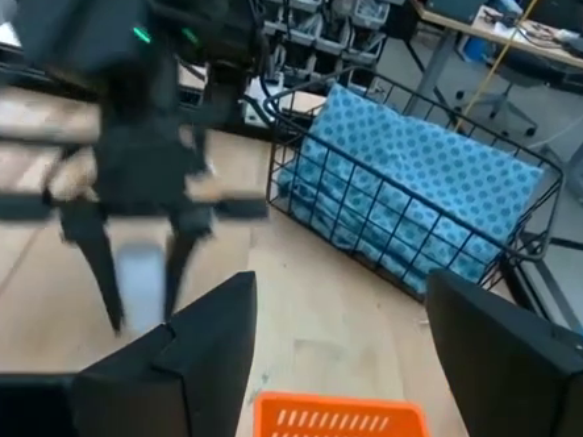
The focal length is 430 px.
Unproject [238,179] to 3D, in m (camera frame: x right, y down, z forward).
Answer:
(-0.063, -0.046, 0.512)

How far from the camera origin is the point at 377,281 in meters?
0.44

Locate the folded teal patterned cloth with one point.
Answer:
(404, 173)

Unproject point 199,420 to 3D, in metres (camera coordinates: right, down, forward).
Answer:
(-0.014, 0.031, 0.065)

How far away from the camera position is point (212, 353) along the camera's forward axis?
0.07 metres

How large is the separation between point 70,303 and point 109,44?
216 mm

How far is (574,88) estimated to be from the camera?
12.838 feet

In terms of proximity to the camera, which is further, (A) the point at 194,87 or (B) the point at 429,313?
(A) the point at 194,87

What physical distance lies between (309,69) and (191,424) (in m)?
2.33

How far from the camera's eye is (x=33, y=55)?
0.21 metres

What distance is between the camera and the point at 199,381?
0.214 ft

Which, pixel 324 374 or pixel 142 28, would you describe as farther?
pixel 324 374

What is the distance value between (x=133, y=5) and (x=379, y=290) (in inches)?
12.93

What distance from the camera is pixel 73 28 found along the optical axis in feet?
0.70

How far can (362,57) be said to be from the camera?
2153 mm

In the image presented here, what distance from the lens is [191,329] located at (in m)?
0.07

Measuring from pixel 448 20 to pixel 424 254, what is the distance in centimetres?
189.9

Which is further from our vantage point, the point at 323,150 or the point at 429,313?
the point at 323,150
